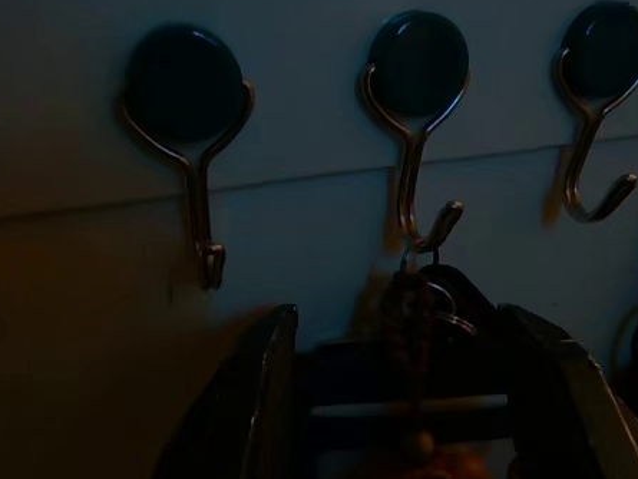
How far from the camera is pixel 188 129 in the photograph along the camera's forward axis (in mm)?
99

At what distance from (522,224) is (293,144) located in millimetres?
62

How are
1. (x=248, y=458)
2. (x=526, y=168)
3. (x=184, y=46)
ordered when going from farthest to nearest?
(x=526, y=168)
(x=184, y=46)
(x=248, y=458)

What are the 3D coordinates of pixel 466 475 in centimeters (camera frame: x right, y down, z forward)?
(2.6, 4.2, 9.9)

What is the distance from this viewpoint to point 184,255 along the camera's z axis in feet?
0.375

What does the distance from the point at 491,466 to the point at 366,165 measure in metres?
0.062

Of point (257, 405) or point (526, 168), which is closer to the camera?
point (257, 405)

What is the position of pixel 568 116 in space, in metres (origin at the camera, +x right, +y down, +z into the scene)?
(0.057, -0.028, 0.128)

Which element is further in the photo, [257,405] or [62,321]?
[62,321]

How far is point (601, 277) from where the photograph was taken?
154mm

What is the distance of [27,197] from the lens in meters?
0.100

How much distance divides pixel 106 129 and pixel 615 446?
0.091 meters

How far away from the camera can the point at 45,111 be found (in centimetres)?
9.6

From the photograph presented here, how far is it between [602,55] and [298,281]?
3.24 inches

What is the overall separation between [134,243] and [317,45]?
5.0 cm

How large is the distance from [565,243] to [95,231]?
11.1cm

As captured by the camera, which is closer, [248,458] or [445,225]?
[248,458]

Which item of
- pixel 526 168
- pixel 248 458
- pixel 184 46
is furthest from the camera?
pixel 526 168

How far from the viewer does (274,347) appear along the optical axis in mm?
89

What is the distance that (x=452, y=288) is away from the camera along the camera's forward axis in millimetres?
107

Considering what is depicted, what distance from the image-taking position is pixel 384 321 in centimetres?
10.3

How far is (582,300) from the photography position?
155 mm

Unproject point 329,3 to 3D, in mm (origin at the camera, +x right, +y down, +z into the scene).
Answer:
(2, -42, 104)
